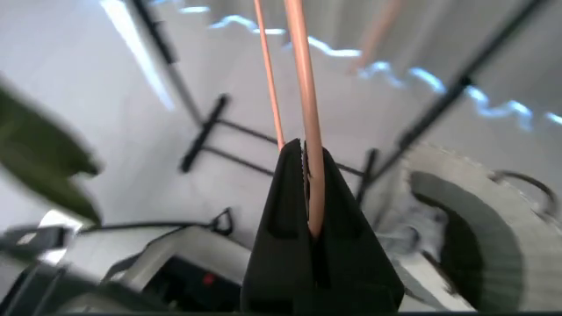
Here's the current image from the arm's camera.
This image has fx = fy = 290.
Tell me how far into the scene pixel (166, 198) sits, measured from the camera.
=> The depth of pixel (166, 198) is 1175 mm.
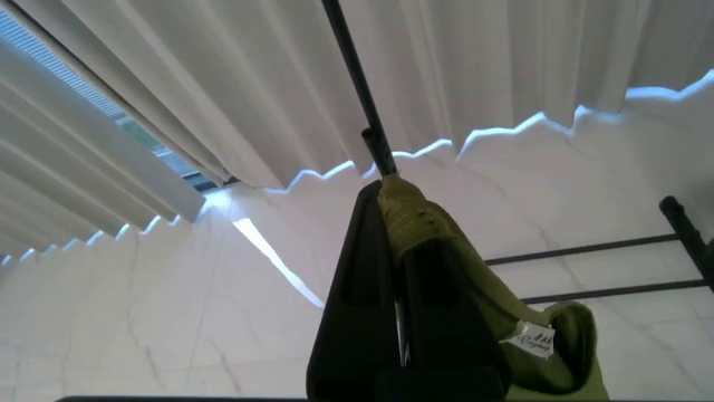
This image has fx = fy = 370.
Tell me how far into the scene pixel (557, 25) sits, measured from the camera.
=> The depth of pixel (557, 25) is 1127 mm.
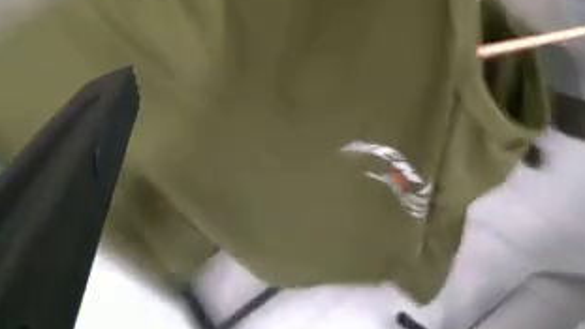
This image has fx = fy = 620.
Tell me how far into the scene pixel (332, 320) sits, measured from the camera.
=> The depth of pixel (332, 320) is 1196 mm.
